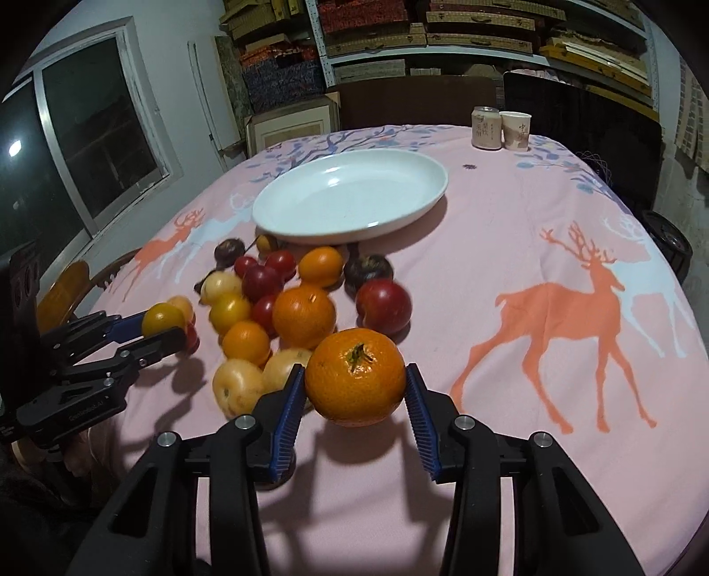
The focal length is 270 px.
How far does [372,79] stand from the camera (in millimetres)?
1070

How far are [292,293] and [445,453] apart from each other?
15.3cm

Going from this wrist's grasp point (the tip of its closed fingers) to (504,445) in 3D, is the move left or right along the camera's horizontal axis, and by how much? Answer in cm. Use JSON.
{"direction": "right", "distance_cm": 4.6}

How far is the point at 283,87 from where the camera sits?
1.26m

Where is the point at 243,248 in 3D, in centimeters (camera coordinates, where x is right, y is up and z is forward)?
(-13.9, 6.6, 31.0)

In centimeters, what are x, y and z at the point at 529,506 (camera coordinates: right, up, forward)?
(4.7, -5.5, 4.7)

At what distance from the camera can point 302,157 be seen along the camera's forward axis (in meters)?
0.55

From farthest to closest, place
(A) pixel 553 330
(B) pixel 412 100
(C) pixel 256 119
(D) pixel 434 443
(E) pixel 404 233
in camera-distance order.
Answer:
1. (C) pixel 256 119
2. (B) pixel 412 100
3. (E) pixel 404 233
4. (A) pixel 553 330
5. (D) pixel 434 443

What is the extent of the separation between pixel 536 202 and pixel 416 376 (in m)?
0.33

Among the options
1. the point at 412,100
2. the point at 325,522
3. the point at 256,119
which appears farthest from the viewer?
the point at 256,119

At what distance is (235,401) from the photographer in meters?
0.15

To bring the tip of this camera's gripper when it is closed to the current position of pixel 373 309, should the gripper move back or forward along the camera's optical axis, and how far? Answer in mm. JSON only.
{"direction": "forward", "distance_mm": 52}

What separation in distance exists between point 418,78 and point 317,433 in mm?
1506

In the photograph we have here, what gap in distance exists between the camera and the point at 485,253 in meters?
0.24

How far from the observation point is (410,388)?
0.347 ft

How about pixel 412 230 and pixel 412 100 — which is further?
pixel 412 100

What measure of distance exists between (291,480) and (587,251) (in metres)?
0.34

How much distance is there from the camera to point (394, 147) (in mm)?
509

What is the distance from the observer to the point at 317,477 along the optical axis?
13.4 centimetres

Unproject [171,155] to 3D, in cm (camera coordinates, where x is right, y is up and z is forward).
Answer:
(-102.1, 80.8, 108.5)

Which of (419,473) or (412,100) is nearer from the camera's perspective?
(419,473)

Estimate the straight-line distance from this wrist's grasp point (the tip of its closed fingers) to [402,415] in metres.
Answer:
0.05

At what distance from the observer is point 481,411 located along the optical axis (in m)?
0.14

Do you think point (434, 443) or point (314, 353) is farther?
point (314, 353)

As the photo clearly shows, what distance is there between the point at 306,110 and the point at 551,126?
4.218 feet

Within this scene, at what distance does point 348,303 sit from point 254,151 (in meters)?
1.70

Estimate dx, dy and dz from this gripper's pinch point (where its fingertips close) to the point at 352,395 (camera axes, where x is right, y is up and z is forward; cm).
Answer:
(-0.3, 0.1, -2.9)
